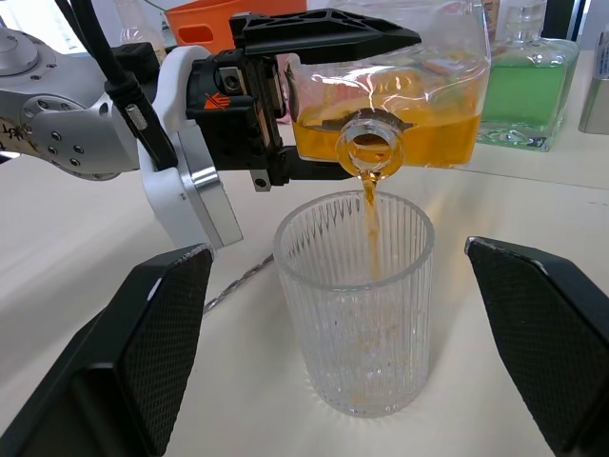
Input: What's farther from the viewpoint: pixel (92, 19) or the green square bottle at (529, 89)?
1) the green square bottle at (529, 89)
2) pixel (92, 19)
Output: 1
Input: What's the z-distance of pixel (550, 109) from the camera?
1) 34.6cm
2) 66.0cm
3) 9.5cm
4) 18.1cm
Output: 1
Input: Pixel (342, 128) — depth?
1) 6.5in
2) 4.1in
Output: 1
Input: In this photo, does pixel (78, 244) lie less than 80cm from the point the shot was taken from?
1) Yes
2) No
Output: 1
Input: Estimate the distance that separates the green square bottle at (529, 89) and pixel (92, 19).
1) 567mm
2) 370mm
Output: 2
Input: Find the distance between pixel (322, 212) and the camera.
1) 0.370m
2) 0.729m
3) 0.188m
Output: 3
